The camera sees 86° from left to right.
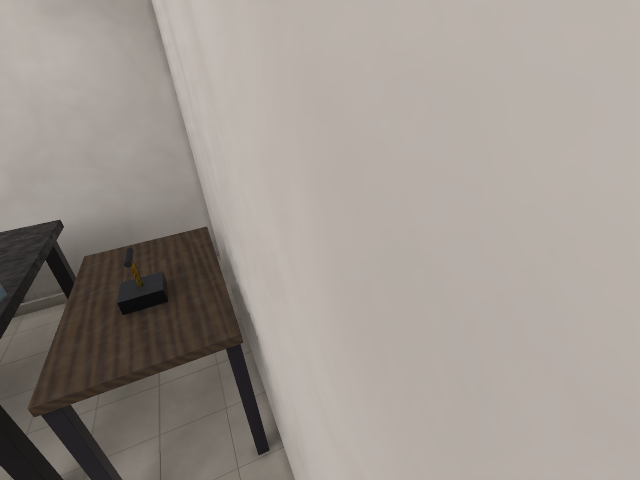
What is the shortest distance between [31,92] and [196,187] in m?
1.077

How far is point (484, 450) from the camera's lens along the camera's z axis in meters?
0.130

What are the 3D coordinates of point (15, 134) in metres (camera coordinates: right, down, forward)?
(-1.848, -0.640, 2.080)

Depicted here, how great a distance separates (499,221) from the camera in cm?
9.5

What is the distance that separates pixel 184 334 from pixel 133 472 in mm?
785

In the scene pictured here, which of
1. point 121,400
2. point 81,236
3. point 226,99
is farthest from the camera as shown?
point 81,236

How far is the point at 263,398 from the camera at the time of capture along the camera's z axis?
1.688 metres

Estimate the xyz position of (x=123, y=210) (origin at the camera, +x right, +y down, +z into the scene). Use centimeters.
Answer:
(-143.1, -21.5, 249.7)

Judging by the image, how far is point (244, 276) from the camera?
1006 mm

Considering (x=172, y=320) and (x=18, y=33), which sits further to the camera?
(x=18, y=33)

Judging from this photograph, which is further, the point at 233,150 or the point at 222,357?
the point at 222,357

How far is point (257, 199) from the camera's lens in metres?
0.449

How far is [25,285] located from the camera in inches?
56.69

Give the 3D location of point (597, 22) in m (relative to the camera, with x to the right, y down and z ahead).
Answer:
(0.051, -0.040, 0.062)

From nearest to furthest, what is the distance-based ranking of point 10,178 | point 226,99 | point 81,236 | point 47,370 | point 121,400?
point 226,99
point 47,370
point 121,400
point 10,178
point 81,236

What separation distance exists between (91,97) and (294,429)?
2.337 metres

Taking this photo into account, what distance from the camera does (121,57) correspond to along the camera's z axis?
6.968 ft

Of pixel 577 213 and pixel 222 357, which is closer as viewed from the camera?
pixel 577 213

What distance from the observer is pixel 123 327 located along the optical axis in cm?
120.8

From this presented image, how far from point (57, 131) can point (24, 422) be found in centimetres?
165.9

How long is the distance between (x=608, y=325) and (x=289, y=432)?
3.498 ft

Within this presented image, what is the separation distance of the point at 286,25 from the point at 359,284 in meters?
0.157

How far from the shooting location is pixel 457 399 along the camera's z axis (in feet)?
0.451
